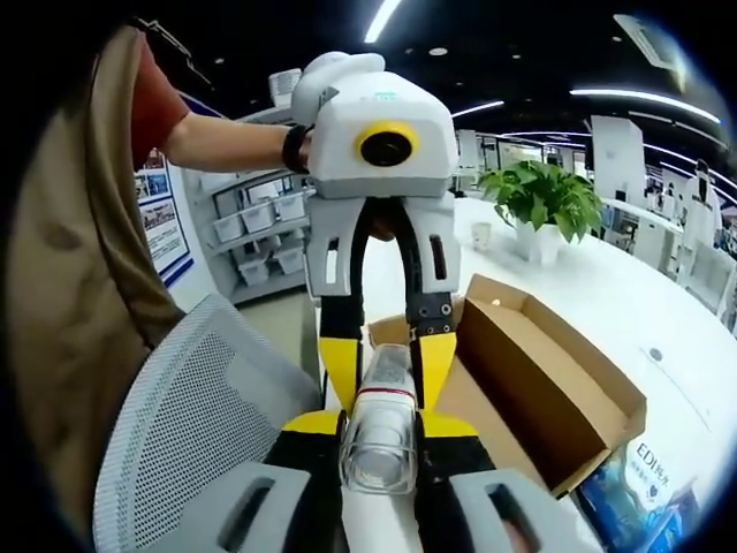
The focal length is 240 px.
Please report the distance between the lens and the open cardboard shoe box seen at column 542, row 380. In millimeters, please.
Answer:
The distance from the camera to the open cardboard shoe box seen at column 542, row 380 is 205 mm.
Give me the range from the camera to the potted plant seen at column 542, row 196. In millimeters, please.
Answer:
Seen from the camera, the potted plant seen at column 542, row 196 lies at a depth of 478 mm.
What's nearer the camera in this picture, the spot at pixel column 334, row 172 or the spot at pixel column 172, row 281?
Answer:
In this photo, of the spot at pixel column 334, row 172 and the spot at pixel column 172, row 281, the one closer to the camera is the spot at pixel column 334, row 172.
How do the spot at pixel column 422, row 265 and the spot at pixel column 495, row 394 compare, which is closer to the camera?
Answer:
Of the spot at pixel column 422, row 265 and the spot at pixel column 495, row 394, the camera is closer to the spot at pixel column 422, row 265.
Which is nearest the camera out of the spot at pixel column 263, row 212 and the spot at pixel column 370, row 273?
Answer:
Out of the spot at pixel column 263, row 212 and the spot at pixel column 370, row 273, closest to the camera is the spot at pixel column 370, row 273.
Camera distance of the spot at pixel column 513, row 389? In millimeters, please.
Answer:
Seen from the camera, the spot at pixel column 513, row 389 lies at a depth of 256 mm.
Could you work out the distance between the spot at pixel column 263, row 212 and the potted plant seen at column 542, row 196? In millimeters, please.
Answer:
The real-world distance between the spot at pixel column 263, row 212 and the potted plant seen at column 542, row 196 is approximately 2153 mm.
